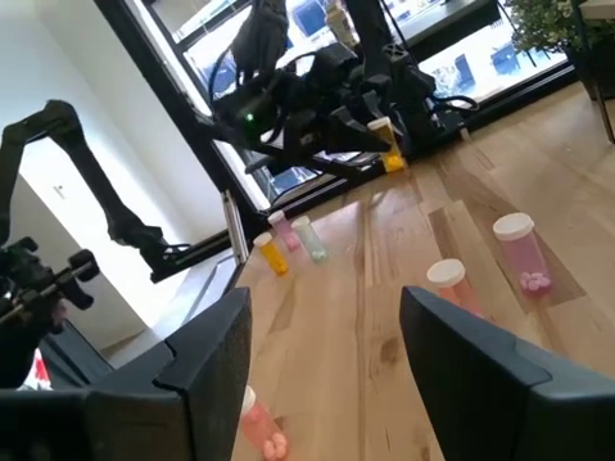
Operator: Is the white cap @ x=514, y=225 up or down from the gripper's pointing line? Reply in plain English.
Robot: Move down.
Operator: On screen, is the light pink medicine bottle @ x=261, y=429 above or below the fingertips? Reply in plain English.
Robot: In the photo, the light pink medicine bottle @ x=261, y=429 is below the fingertips.
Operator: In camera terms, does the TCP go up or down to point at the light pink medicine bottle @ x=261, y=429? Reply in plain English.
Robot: Direction: down.
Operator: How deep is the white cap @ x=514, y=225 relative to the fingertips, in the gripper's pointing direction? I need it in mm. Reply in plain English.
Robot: About 196 mm along the axis.
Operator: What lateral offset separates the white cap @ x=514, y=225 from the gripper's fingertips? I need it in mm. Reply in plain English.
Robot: Estimate: 153 mm right.
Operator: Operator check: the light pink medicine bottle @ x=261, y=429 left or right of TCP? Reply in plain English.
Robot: Left!
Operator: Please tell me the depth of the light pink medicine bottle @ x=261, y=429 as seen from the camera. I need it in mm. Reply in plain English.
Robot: About 309 mm.
